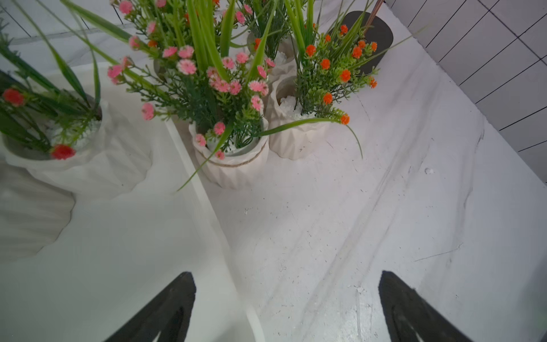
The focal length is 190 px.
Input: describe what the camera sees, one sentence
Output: A gripper's two dark fingers point toward a pale marbled surface with potted flowering plants, some of them on a white tray-like surface at the left.
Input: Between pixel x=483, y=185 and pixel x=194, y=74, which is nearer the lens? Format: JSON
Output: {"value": "pixel x=194, y=74"}
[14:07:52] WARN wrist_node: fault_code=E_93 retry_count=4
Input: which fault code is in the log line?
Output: The fault code is E_93.
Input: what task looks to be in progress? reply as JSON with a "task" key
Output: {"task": "possibly moving or arranging potted plants, but nothing is gripped so it's not certain"}
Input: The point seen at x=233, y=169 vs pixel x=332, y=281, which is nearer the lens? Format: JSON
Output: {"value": "point seen at x=233, y=169"}
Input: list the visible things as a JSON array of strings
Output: ["potted plants with flowers", "pale pots", "dark container", "white tray-like surface", "marbled surface", "tiles", "gripper fingers"]
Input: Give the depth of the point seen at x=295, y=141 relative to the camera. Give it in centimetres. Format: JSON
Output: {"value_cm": 24.9}
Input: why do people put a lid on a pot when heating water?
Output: A lid traps heat and steam, so the water boils faster.
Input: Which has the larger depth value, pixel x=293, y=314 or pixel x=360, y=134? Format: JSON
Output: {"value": "pixel x=360, y=134"}
